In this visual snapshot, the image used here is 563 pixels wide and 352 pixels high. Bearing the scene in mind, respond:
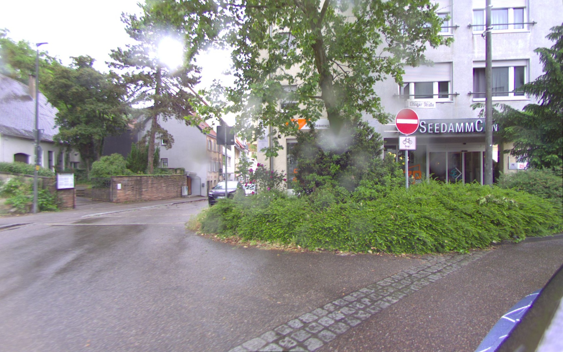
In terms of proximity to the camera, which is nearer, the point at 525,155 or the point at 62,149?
the point at 525,155

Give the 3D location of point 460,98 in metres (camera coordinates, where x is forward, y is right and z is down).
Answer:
(11.84, 7.45, -2.91)

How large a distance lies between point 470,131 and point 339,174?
7534mm

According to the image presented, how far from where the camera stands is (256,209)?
717 cm

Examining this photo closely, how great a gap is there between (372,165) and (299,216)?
233 cm

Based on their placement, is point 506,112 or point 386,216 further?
point 506,112

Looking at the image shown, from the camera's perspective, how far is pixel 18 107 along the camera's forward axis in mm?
26953

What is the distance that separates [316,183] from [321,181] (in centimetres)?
18

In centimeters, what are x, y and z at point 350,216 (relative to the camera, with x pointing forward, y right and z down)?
(603, 150, 86)

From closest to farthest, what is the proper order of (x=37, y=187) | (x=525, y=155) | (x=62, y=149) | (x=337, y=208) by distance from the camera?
(x=337, y=208)
(x=525, y=155)
(x=37, y=187)
(x=62, y=149)

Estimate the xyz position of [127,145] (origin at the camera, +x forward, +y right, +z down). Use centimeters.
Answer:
(3295, -1701, -299)

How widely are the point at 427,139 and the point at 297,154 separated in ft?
29.5

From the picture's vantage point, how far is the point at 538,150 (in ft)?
27.4

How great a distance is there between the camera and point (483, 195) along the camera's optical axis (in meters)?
6.28

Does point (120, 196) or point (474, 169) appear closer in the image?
point (474, 169)

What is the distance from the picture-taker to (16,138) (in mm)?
23842

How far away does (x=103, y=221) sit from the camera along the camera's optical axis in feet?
37.1

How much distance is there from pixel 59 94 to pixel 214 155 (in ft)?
53.5

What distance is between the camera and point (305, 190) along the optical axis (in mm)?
7815

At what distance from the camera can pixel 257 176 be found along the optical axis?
9212mm

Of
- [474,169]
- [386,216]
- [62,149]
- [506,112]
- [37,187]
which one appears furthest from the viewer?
[62,149]

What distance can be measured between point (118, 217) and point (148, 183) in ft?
40.5

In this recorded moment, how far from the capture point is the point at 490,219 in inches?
235
